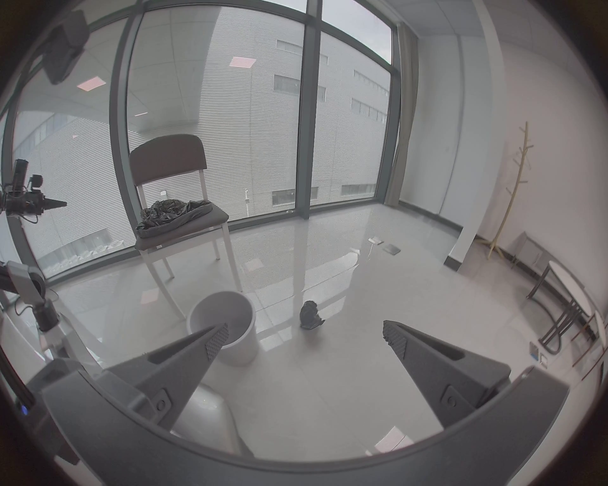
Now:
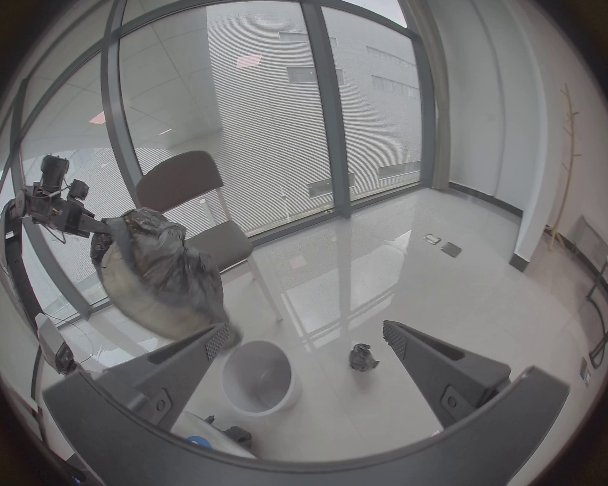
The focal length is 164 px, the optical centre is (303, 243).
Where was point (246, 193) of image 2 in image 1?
[218, 183]
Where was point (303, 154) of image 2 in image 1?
[275, 158]
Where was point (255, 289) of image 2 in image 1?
[218, 269]
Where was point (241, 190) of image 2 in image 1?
[214, 179]
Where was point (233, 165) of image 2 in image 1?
[212, 156]
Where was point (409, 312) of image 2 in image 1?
[352, 292]
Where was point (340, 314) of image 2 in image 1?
[293, 290]
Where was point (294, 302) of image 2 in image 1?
[253, 280]
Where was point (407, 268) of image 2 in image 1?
[353, 260]
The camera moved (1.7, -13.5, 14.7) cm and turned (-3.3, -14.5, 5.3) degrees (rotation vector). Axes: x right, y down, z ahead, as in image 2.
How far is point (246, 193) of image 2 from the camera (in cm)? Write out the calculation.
In image 1: (218, 183)
Lens distortion: too large to triangulate
Depth ≈ 117.7 cm
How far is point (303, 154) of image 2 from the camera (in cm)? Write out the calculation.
In image 1: (275, 158)
Lens distortion: too large to triangulate
Depth ≈ 121.2 cm
